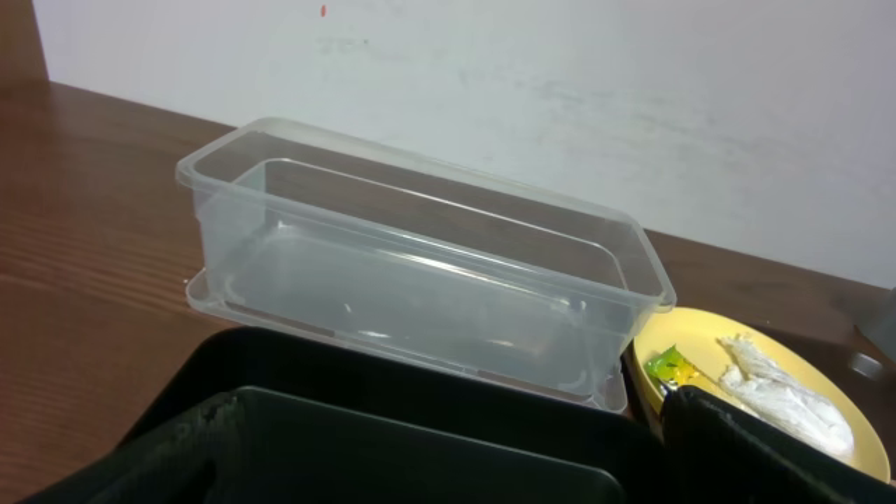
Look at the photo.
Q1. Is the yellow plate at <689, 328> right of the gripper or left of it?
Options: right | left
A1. right

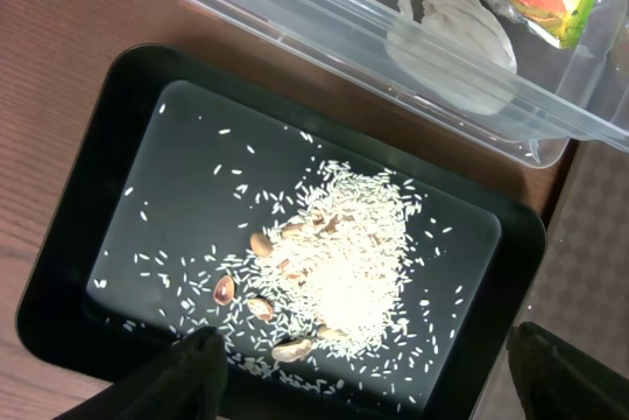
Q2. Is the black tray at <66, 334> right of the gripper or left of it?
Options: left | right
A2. left

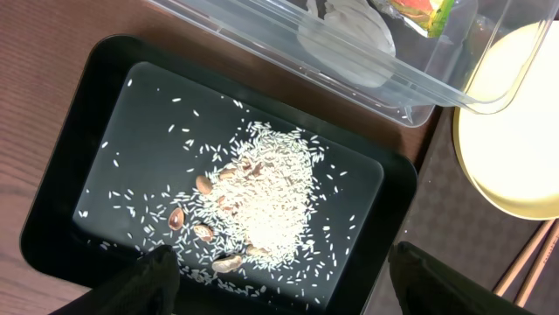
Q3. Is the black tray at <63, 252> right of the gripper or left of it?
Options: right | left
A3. left

